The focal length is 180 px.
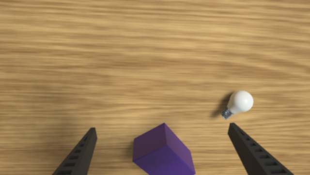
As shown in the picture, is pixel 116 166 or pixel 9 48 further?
pixel 116 166

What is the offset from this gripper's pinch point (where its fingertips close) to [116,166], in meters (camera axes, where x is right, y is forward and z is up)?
(-0.063, 0.140, -0.087)

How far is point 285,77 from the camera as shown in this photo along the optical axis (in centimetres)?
20.5

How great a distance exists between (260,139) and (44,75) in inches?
11.16

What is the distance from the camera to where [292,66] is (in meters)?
0.197

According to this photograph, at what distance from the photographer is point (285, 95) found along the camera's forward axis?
0.716 ft

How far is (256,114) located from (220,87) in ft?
0.221

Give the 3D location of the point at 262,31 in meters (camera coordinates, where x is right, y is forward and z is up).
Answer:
(0.102, 0.176, 0.053)

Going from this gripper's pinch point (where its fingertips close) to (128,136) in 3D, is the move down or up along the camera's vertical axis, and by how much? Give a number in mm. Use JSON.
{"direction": "down", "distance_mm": 32}

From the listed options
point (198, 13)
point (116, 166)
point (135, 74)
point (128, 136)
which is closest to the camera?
point (198, 13)

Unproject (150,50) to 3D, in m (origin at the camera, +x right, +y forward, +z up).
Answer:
(-0.005, 0.182, 0.036)

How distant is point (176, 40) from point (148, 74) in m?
0.045

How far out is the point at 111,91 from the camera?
0.206 metres

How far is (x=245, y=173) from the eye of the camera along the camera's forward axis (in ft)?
0.987

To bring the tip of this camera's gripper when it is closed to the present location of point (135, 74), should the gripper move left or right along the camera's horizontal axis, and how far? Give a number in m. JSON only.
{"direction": "left", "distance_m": 0.026}

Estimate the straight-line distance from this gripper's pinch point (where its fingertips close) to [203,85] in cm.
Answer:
9.0

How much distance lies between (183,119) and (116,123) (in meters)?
0.084

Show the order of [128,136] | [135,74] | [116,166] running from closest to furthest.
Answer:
[135,74], [128,136], [116,166]

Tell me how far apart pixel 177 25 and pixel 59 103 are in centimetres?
15.6

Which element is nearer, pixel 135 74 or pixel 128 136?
pixel 135 74

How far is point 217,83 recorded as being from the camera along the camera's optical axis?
0.205m

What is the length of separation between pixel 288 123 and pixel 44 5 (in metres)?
0.306

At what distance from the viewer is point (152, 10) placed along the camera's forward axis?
162 millimetres

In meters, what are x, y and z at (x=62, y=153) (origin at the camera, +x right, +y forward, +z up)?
(-0.128, 0.258, -0.093)

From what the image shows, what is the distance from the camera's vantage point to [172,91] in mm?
209

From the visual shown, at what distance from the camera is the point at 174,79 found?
0.201 meters
